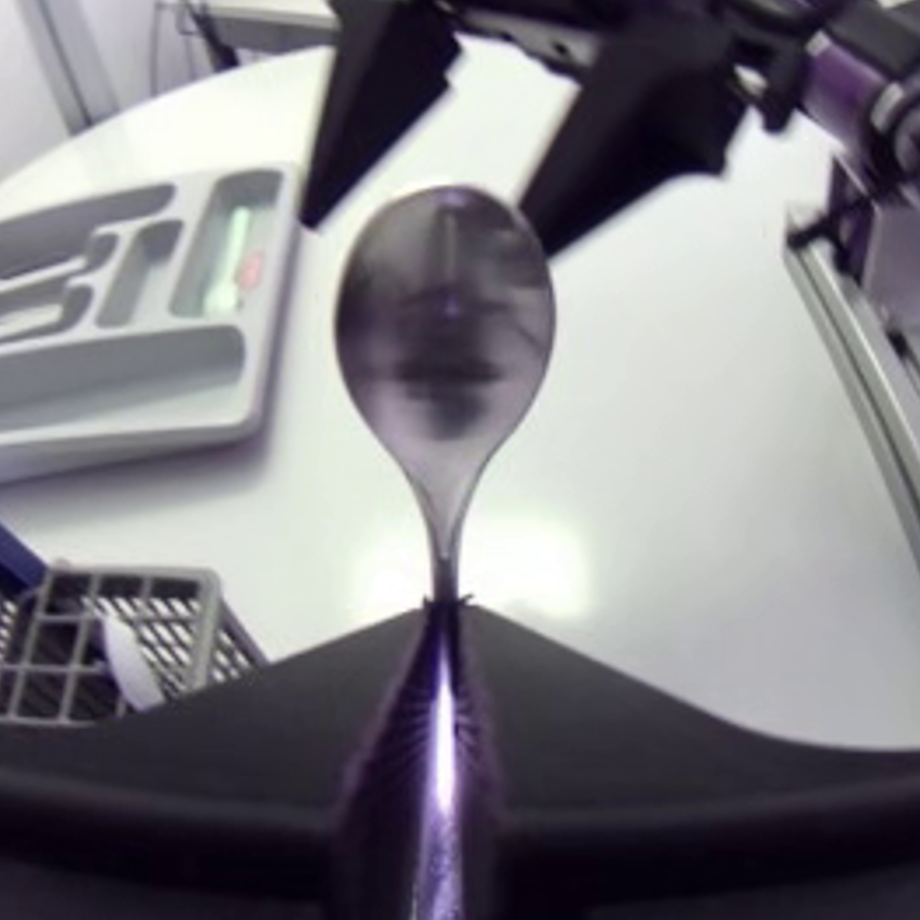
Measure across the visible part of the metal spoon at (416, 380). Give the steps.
Actual span ≈ 2.5 cm
Edge pixels: (336, 349), (518, 420)
Apparent span = √((518 − 336)² + (420 − 349)²) = 195 px
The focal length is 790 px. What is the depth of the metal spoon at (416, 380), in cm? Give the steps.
Depth = focal length × actual span / apparent span = 790 × 2.5 / 195 = 10.1 cm
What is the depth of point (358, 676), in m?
0.073
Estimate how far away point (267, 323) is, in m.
0.448
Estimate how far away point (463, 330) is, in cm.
9.9
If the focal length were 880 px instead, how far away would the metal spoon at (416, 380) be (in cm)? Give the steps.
Depth = focal length × actual span / apparent span = 880 × 2.5 / 195 = 11.3 cm
